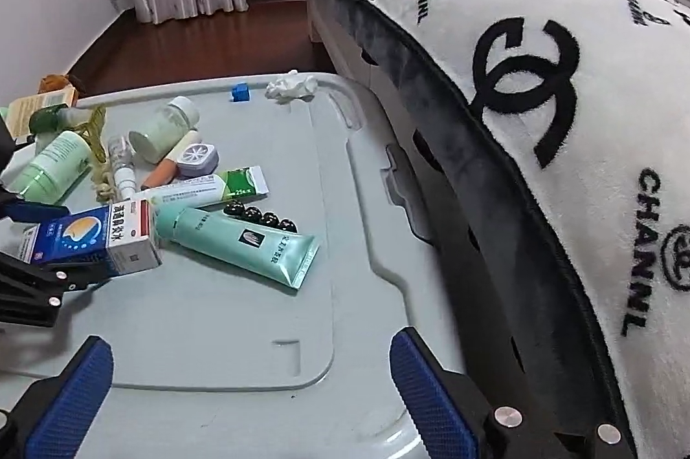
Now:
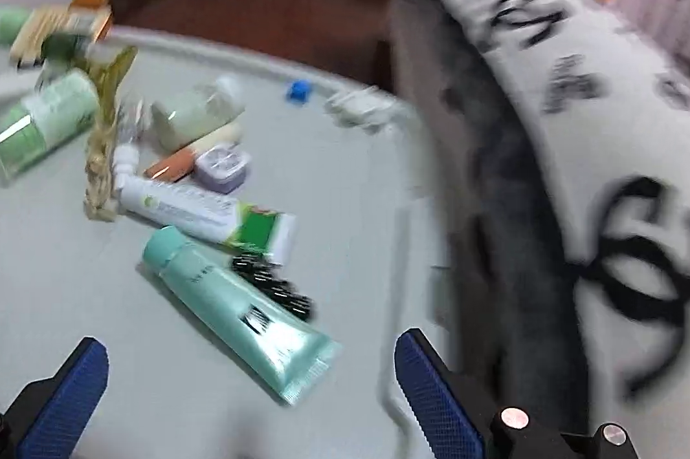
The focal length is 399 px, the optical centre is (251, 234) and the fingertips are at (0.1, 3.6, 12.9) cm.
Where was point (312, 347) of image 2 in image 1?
[303, 246]
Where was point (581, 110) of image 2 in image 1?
[441, 3]
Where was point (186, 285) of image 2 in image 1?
[193, 234]
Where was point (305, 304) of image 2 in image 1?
[288, 222]
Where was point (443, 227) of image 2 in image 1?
[382, 142]
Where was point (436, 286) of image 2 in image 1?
[389, 181]
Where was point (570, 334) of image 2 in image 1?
[489, 149]
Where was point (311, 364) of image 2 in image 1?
[304, 256]
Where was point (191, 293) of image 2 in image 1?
[198, 239]
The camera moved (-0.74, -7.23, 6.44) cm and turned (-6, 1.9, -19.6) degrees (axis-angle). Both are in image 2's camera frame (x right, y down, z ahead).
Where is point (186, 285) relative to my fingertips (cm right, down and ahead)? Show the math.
Same point in image 1: (193, 234)
Lens distortion: small
With the camera's turn undone = (193, 234) rotated by (6, -1.9, 19.6) degrees = (190, 171)
Disparity in y = 171 - 285 = -114 px
Pixels from centre = 171 - 234 = -63 px
Depth = (focal length * move down - pixels from centre * move ahead) / disparity = (399 * (-7.23) - (-63) * 6.44) / (-114) = (-2884.77 - (-405.72)) / (-114) = -2479.05 / (-114) = 21.7 cm
Right of the camera = (x - centre x) * depth / focal length = (186 - 251) * 21.7 / 399 = -3.5 cm
Down from the camera = (y - centre y) * depth / focal length = (285 - 234) * 21.7 / 399 = 2.8 cm
From the fingertips = (right, down, depth) - fingertips = (-3.5, 2.8, 21.7) - (0.1, 3.6, 12.9) = (-3.6, -0.8, 8.8) cm
Would the fingertips close on that exact spot? no
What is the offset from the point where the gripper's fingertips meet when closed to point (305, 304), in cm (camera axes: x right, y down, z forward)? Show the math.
Same point in image 1: (288, 222)
Lens distortion: small
With the camera's turn undone = (288, 222) rotated by (6, -1.9, 19.6) degrees = (284, 192)
Disparity in y = 192 - 304 = -112 px
Pixels from centre = 192 - 234 = -42 px
Depth = (focal length * move down - pixels from centre * move ahead) / disparity = (399 * (-7.23) - (-42) * 6.44) / (-112) = (-2884.77 - (-270.48)) / (-112) = -2614.29 / (-112) = 23.3 cm
Right of the camera = (x - centre x) * depth / focal length = (305 - 251) * 23.3 / 399 = 3.2 cm
Down from the camera = (y - centre y) * depth / focal length = (304 - 234) * 23.3 / 399 = 4.1 cm
From the fingertips = (right, down, depth) - fingertips = (3.2, 4.1, 23.3) - (0.1, 3.6, 12.9) = (3.1, 0.5, 10.4) cm
Would the fingertips close on that exact spot? no
